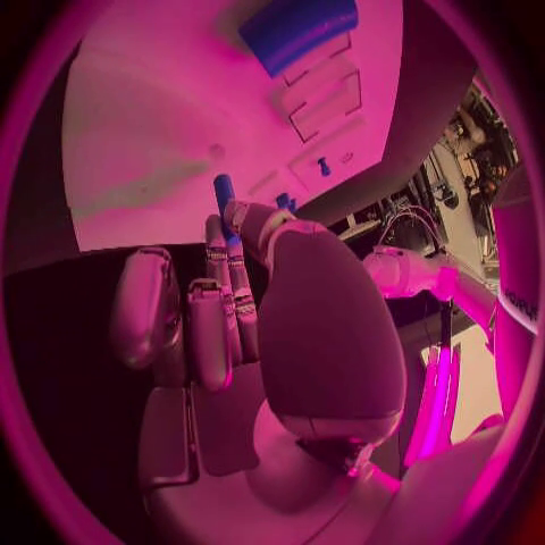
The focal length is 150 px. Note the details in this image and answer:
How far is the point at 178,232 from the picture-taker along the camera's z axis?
22.3 cm

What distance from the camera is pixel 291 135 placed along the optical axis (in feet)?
0.459

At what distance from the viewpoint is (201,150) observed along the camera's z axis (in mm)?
116

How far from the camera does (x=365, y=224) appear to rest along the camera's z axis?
1.307 metres

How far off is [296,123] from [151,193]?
0.505 feet

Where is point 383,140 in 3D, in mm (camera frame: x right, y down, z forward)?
(191, -175, 175)

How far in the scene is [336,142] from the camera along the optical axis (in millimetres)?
157

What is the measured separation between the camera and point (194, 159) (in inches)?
4.75

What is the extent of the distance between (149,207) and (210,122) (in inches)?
4.27

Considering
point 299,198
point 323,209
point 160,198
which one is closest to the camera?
point 160,198

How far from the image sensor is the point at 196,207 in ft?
0.624

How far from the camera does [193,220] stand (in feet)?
0.708

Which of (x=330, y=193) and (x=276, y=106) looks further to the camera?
(x=330, y=193)

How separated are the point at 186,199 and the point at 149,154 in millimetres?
76

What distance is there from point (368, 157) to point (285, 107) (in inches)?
8.16

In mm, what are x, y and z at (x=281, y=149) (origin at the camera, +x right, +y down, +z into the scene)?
(14, -113, 155)

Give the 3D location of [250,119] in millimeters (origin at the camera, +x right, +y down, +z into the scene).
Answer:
(-16, -107, 108)

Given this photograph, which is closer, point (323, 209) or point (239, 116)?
point (239, 116)

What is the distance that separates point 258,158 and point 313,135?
0.215 feet

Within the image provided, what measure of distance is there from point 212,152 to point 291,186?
142 mm

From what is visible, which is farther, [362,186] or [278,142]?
[362,186]

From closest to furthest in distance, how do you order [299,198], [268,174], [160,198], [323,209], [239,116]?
[239,116] < [160,198] < [268,174] < [299,198] < [323,209]

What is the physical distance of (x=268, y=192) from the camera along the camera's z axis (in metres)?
0.227
